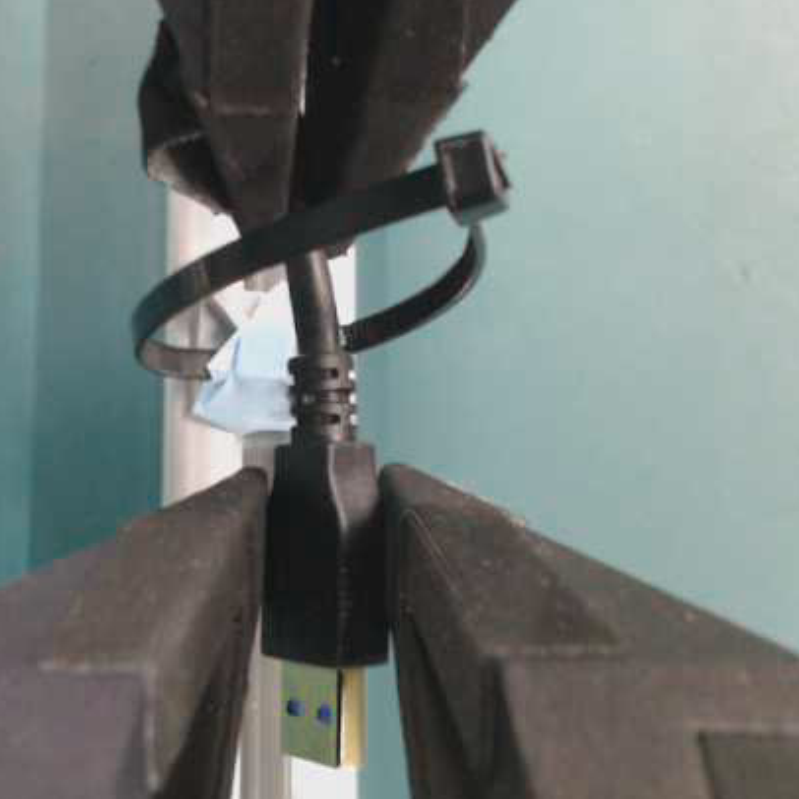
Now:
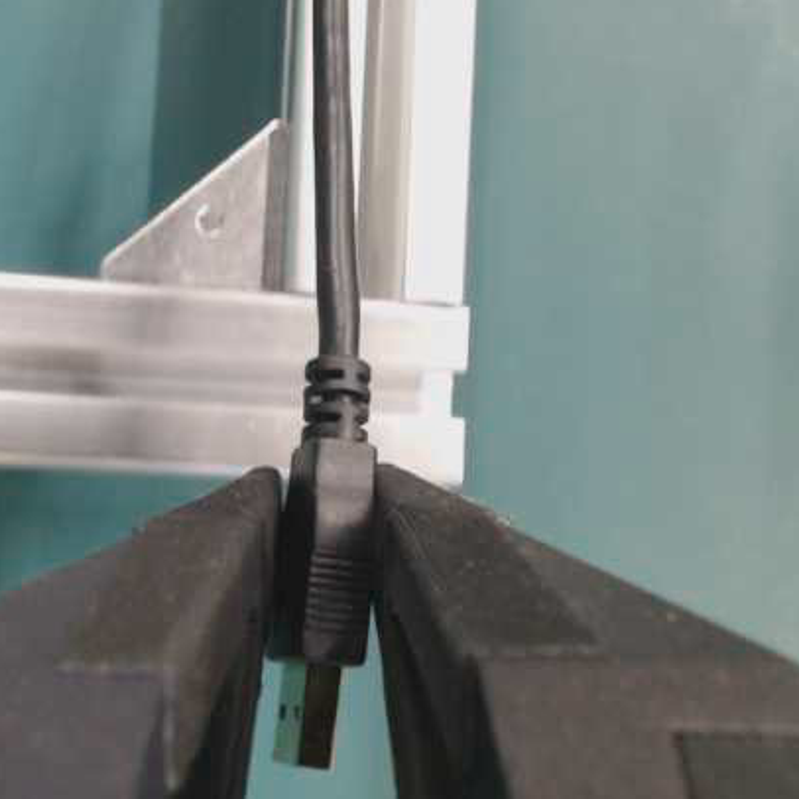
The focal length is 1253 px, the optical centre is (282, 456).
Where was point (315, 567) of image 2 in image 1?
moved
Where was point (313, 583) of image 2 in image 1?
moved
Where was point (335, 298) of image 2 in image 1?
moved
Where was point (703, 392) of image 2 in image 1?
out of view
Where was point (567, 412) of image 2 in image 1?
out of view
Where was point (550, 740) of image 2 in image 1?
on the gripper
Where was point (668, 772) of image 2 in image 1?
on the gripper
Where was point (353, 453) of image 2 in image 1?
moved
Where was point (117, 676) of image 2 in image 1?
on the gripper
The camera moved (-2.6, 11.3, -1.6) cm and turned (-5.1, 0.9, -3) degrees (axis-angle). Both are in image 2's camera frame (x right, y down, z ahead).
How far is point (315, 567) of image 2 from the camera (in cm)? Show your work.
In image 1: it moved, so can't triangulate
Estimated depth ≈ 14.9 cm
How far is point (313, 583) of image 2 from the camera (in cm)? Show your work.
In image 1: it moved, so can't triangulate
Estimated depth ≈ 14.9 cm
